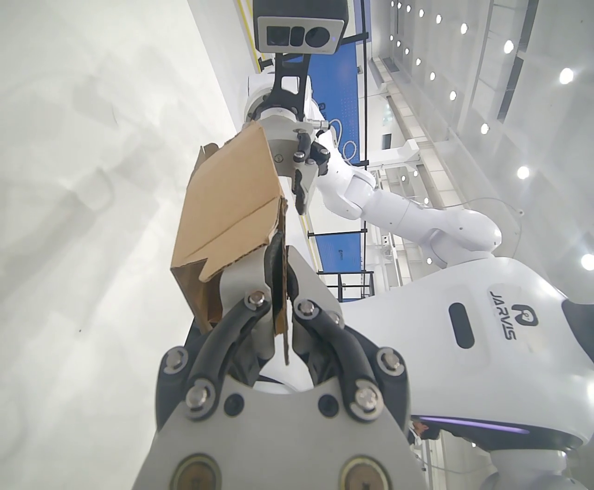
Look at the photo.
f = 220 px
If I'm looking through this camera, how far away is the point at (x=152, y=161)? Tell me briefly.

I'd say 13.2 in.

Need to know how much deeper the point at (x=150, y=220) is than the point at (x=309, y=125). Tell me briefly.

Looks like 4.4 in.

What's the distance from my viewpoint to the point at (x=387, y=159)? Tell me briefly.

Looks like 211.8 in.

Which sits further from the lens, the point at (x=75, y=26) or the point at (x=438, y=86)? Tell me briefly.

The point at (x=438, y=86) lies farther out.

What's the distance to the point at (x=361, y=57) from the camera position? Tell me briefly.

I'd estimate 92.0 in.

